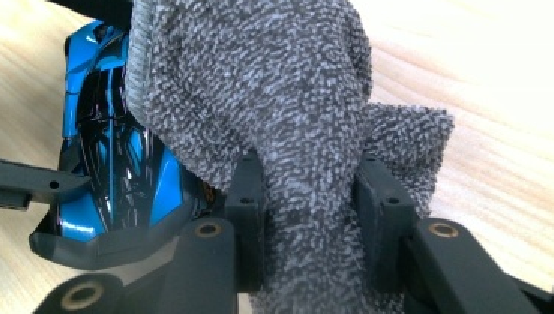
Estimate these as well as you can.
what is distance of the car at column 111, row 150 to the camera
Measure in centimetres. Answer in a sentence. The depth of the car at column 111, row 150 is 13.8 cm.
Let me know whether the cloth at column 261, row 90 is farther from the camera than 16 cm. no
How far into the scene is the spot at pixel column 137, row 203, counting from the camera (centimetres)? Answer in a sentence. From the viewpoint of this photo, the spot at pixel column 137, row 203 is 13.1 cm away.
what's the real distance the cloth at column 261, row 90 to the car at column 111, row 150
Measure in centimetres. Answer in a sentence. From the cloth at column 261, row 90 to the car at column 111, row 150 it is 8.8 cm.
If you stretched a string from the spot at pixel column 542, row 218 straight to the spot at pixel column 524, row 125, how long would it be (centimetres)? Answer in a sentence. The spot at pixel column 542, row 218 and the spot at pixel column 524, row 125 are 4.4 cm apart.
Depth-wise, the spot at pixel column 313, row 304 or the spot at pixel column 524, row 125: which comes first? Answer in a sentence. Weighing the spot at pixel column 313, row 304 against the spot at pixel column 524, row 125 for camera distance, the nearer is the spot at pixel column 313, row 304.
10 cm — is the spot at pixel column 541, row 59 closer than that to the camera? no
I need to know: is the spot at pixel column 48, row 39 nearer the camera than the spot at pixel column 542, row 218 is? no
